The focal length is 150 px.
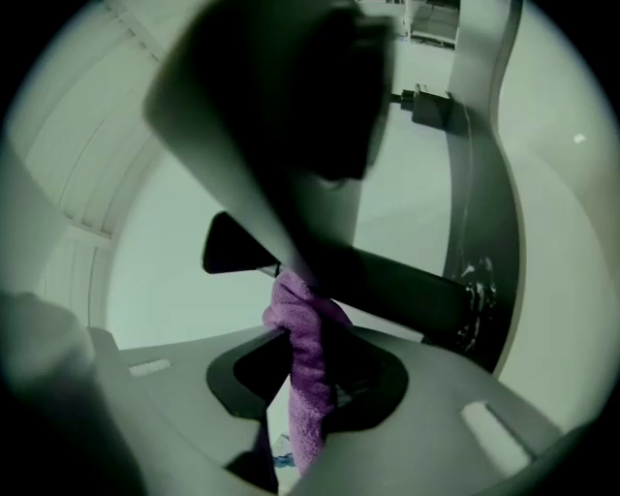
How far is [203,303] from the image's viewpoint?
21.1 cm

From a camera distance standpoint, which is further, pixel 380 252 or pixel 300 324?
pixel 380 252

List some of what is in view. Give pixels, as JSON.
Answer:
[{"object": "cloth", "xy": [301, 372]}, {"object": "dark faucet spout", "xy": [291, 116]}]

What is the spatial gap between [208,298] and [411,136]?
456mm

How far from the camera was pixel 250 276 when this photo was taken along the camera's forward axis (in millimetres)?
200

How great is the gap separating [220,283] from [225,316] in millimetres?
53

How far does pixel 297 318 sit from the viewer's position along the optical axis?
9.4 centimetres

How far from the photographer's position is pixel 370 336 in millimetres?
68

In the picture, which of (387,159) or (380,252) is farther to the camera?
(387,159)

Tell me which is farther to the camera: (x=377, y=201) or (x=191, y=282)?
(x=191, y=282)

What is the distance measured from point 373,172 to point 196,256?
1.140 feet

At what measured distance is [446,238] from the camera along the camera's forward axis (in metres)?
0.143

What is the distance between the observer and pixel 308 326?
91mm

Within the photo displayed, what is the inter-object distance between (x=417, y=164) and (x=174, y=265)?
1.677ft

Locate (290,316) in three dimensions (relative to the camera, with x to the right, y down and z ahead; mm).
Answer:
(-14, 48, 95)

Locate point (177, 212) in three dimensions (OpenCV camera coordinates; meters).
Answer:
(-0.370, -0.096, 0.318)

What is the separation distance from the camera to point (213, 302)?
8.11 inches

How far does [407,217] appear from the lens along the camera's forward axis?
0.164 meters
